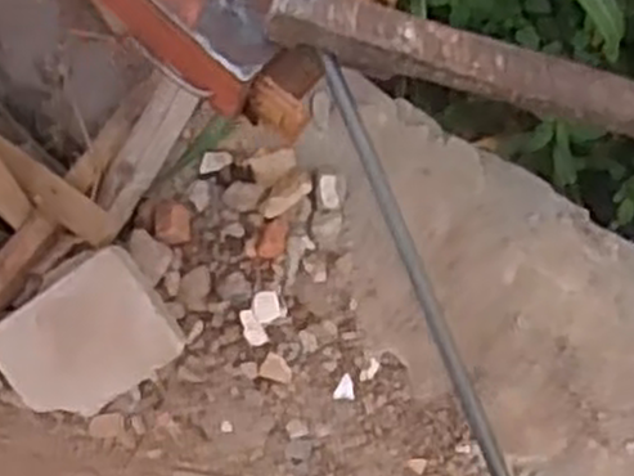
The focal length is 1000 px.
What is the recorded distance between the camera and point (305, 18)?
1.099ft

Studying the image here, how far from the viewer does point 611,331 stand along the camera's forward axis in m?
1.367

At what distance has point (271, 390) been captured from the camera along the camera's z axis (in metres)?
1.297

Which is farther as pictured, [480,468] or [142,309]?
[480,468]

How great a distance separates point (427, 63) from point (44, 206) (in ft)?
3.171

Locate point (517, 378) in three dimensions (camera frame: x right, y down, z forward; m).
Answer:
(0.260, 0.183, 1.372)

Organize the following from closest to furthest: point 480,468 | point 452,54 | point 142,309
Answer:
1. point 452,54
2. point 142,309
3. point 480,468

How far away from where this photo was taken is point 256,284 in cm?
130.4

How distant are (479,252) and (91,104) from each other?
0.561m

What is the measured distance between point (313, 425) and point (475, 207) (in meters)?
0.360

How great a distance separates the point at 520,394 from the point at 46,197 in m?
0.669

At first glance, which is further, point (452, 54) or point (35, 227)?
point (35, 227)

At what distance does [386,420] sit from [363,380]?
0.058 meters

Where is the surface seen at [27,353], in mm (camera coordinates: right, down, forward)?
(-359, 143, 1223)

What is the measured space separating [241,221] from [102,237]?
19.1 cm

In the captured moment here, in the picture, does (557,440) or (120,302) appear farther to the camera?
(557,440)

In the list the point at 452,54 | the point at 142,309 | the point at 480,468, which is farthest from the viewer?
the point at 480,468

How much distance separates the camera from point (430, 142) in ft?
4.584

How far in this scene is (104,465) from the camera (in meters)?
1.256

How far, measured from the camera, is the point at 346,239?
4.387ft

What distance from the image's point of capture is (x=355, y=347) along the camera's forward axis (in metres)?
1.339

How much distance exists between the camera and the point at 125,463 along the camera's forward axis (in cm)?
125.9

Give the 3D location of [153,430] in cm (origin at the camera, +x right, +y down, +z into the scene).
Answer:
(-20.7, 24.1, 126.5)
